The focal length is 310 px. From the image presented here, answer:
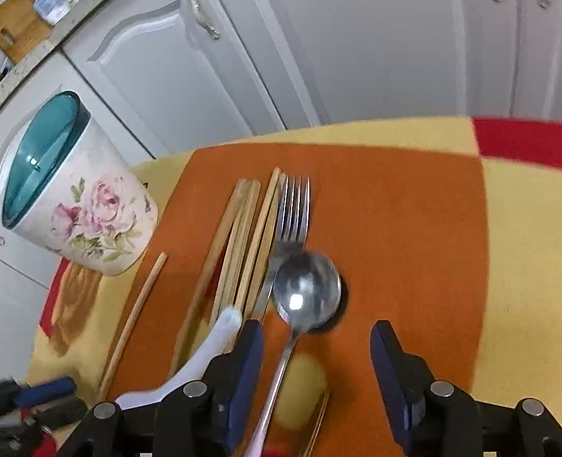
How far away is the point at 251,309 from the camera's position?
0.186 metres

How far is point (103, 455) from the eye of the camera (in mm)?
49

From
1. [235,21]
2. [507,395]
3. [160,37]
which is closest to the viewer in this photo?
[507,395]

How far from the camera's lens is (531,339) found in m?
0.112

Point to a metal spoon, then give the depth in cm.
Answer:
(306, 291), 15.9 cm

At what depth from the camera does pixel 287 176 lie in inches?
9.20

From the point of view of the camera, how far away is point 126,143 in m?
0.784

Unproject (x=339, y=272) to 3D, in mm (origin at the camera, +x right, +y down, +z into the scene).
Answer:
(34, 25, 178)

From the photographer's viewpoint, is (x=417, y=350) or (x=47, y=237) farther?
(x=47, y=237)

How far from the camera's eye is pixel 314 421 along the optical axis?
0.137 metres

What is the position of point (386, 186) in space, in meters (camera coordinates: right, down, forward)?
(0.069, -0.028, 0.196)

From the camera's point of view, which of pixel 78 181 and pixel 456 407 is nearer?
pixel 456 407

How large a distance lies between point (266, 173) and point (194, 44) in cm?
42.0

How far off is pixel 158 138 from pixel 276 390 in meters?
0.801

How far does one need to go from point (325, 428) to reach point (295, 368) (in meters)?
0.038

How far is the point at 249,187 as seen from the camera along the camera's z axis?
241 millimetres

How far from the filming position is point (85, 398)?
20.5 centimetres

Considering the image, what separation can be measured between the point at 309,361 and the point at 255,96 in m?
0.546

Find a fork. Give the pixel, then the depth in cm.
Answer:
[293,209], 21.1 cm
